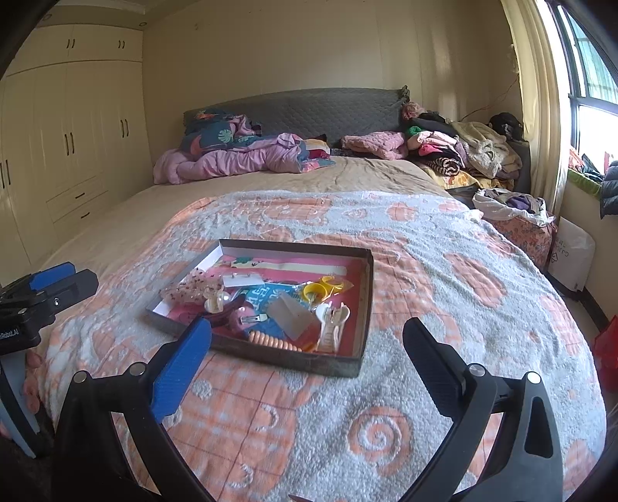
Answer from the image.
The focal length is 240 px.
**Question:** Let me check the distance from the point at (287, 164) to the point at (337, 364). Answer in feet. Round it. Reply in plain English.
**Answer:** I'd say 4 ft.

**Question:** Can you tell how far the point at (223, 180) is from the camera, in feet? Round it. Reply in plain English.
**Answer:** That's 4 ft.

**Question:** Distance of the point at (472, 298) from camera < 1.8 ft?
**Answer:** yes

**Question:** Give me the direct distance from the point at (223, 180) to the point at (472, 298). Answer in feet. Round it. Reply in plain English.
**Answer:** Just about 4 ft.

